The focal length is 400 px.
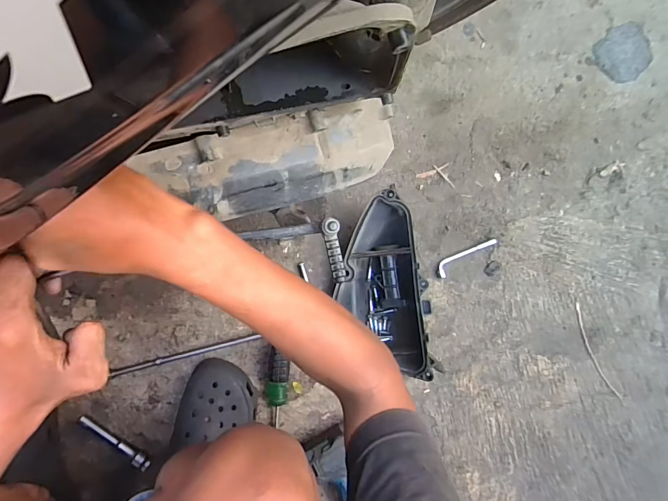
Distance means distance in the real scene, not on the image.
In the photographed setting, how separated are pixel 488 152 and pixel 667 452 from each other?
2.171 feet

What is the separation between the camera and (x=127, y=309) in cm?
62.8

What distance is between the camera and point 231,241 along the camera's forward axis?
29.8 centimetres

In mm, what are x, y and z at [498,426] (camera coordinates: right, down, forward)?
(293, 314, 703)

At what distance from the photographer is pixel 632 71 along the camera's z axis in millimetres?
781

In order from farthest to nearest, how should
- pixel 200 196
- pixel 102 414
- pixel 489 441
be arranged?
pixel 489 441 > pixel 102 414 > pixel 200 196

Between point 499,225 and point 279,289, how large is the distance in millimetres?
537

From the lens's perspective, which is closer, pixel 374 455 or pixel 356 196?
pixel 374 455

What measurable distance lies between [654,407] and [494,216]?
48.2 cm

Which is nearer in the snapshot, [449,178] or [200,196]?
[200,196]

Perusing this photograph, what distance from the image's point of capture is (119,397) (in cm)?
62.0

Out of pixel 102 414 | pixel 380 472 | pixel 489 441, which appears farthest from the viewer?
pixel 489 441

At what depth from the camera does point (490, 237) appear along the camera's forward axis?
2.340 feet

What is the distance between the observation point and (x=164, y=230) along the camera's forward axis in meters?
0.258

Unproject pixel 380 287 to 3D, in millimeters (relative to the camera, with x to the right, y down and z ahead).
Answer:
(78, 61, 660)

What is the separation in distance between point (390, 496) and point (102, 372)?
22.4 cm

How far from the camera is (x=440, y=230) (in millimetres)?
705

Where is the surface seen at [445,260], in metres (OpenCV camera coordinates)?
(0.196, 0.018, 0.691)

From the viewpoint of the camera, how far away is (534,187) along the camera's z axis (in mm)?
739

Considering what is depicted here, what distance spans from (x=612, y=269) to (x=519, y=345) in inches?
9.50

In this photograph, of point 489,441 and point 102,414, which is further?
point 489,441

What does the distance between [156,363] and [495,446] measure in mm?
597

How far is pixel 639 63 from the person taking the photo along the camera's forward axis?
2.572 ft
